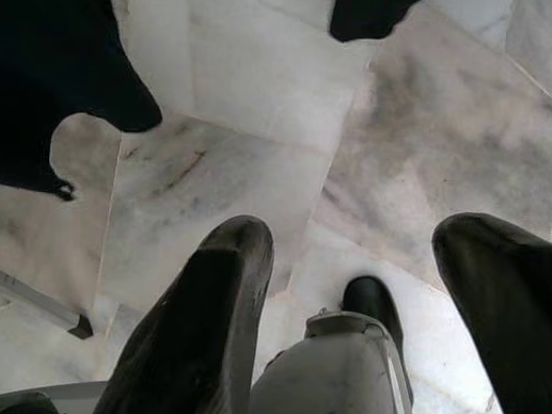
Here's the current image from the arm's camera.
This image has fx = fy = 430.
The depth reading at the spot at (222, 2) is 68.1 cm.
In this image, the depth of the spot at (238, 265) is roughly 7.2 cm.
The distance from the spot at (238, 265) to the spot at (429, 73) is 61.4 cm.
